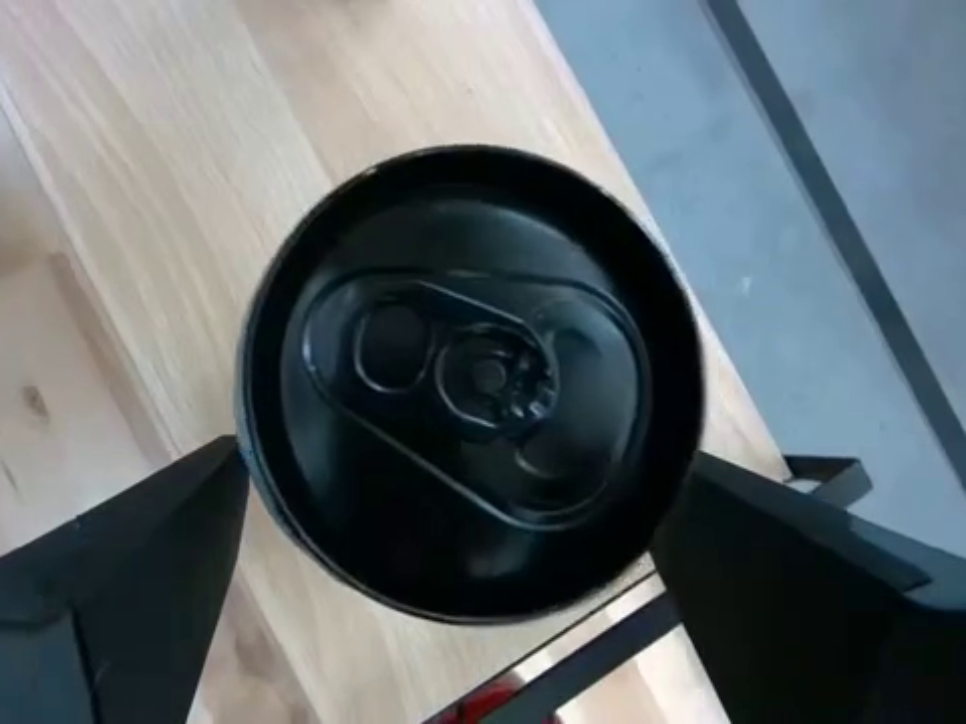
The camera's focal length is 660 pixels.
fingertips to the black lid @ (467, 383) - 0.022 m.
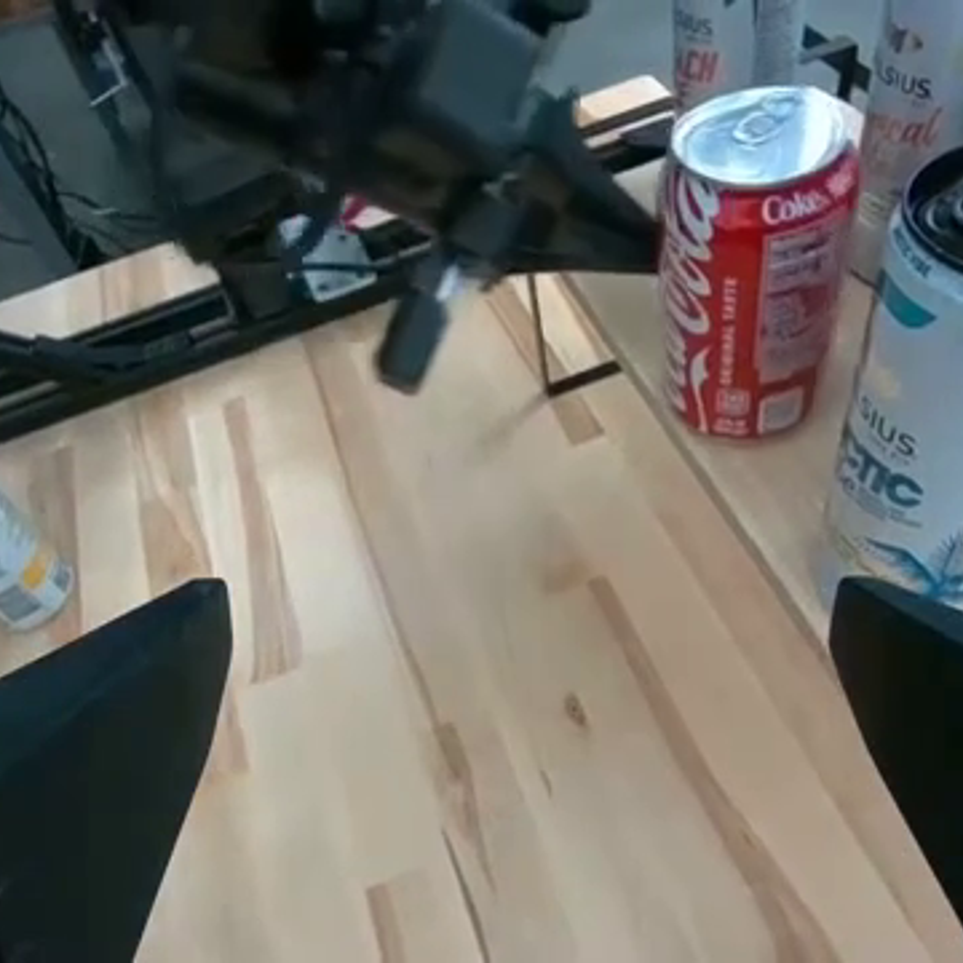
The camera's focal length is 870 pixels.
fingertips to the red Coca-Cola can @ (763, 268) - 0.213 m.
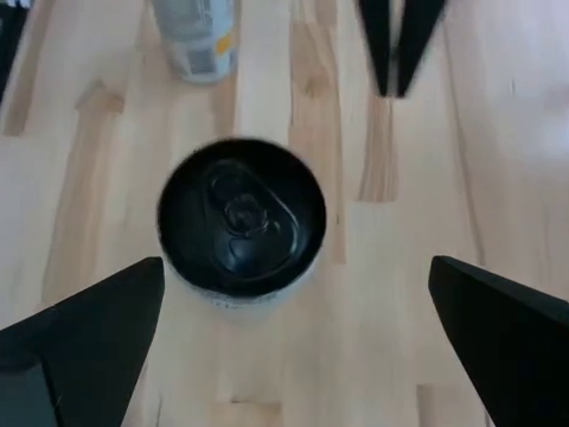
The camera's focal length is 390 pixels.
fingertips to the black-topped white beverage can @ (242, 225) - 0.028 m.
